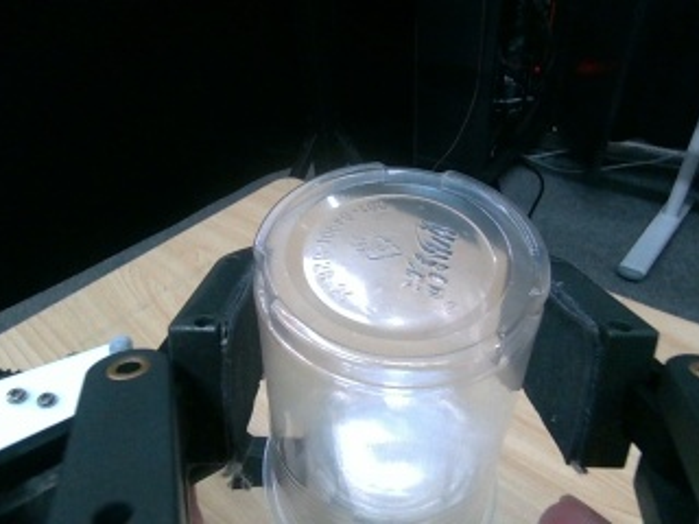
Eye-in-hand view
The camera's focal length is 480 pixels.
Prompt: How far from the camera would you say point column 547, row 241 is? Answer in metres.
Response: Roughly 1.496 metres from the viewpoint.

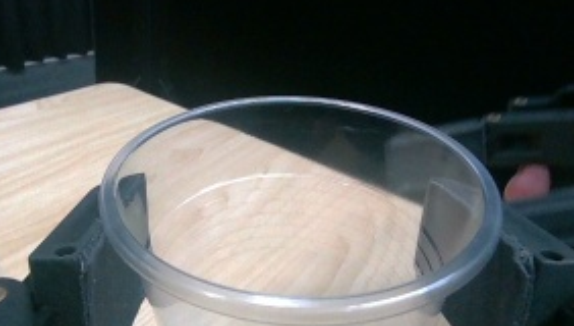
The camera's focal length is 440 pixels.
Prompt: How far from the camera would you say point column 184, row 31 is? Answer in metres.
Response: Roughly 1.273 metres from the viewpoint.

